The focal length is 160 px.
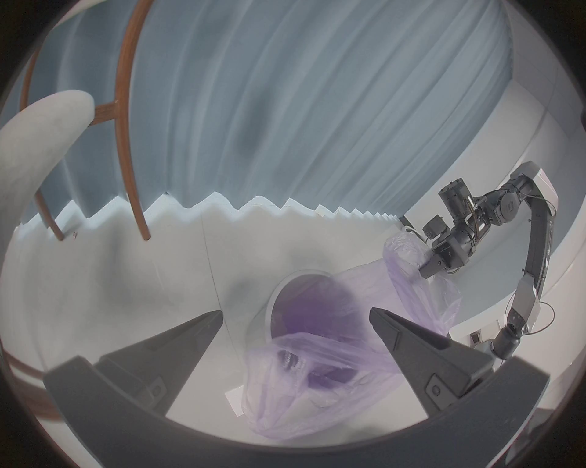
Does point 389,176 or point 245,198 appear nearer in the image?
point 245,198

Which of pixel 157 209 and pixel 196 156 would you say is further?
pixel 157 209

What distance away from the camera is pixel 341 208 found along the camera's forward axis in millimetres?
1152

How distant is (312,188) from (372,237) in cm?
65.4

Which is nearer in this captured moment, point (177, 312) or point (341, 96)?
point (177, 312)

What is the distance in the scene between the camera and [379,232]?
1.239 metres

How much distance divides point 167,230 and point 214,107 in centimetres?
40.8

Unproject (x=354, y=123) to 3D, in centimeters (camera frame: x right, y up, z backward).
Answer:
(26.6, 47.5, -56.3)

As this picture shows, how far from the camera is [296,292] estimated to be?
1.164ft

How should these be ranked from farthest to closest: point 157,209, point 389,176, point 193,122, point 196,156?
point 389,176
point 157,209
point 196,156
point 193,122

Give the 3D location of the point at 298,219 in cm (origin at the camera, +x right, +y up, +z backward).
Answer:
(3.7, 7.8, -83.0)

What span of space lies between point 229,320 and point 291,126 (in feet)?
2.214

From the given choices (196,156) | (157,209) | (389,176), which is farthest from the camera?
(389,176)

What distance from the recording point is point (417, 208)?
1.691 m

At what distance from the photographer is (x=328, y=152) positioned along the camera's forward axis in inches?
26.38

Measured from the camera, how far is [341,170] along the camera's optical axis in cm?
71.2

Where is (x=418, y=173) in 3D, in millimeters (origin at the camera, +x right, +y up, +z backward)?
(1068, 509, -1056)

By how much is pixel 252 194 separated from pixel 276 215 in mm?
163

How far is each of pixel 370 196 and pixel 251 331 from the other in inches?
44.77

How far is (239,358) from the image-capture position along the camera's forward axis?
1.089 ft

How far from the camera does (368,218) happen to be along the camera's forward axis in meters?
1.324

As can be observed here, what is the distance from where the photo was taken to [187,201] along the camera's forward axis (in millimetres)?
483

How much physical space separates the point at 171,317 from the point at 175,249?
20.8 cm
